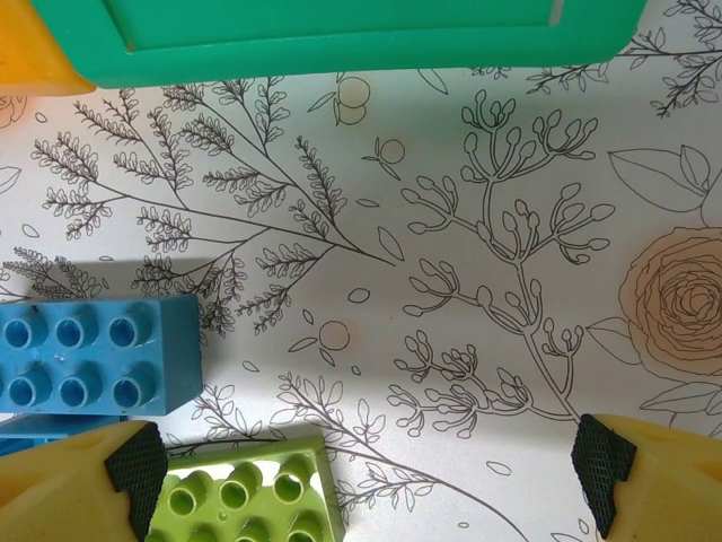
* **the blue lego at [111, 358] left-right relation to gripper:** Left.
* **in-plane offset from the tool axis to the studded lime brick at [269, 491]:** Left by 2.8 centimetres / down by 3.6 centimetres.
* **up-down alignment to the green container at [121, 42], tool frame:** Up by 7.7 centimetres.
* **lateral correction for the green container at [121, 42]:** Left.
